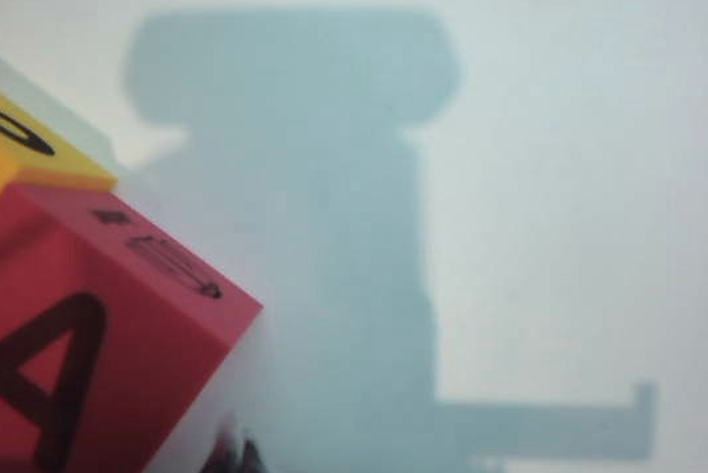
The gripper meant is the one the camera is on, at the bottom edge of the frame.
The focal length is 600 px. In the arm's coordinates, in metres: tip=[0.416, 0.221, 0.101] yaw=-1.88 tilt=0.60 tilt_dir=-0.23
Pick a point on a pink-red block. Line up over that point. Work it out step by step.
Pink-red block: at (74, 328)
Going straight down, the gripper lands at: (276, 374)
Offset right in the picture ≈ -0.031 m
Offset up in the picture ≈ 0.017 m
Picture right, in the arm's axes = (cos(yaw), sin(yaw)) = (cos(-1.88), sin(-1.88)) = (-0.304, -0.953)
Picture up, in the arm's axes = (-sin(yaw), cos(yaw)) = (0.953, -0.304)
Move = offset right × picture right + offset up × picture up = -0.031 × (-0.304, -0.953) + 0.017 × (0.953, -0.304) = (0.026, 0.024) m
New position = tip + move = (0.416, 0.221) + (0.026, 0.024) = (0.442, 0.245) m
Distance to move = √(0.026² + 0.024²) = 0.035 m
Lined up already (within 0.02 m)? 0.035 ≥ 0.02, so no
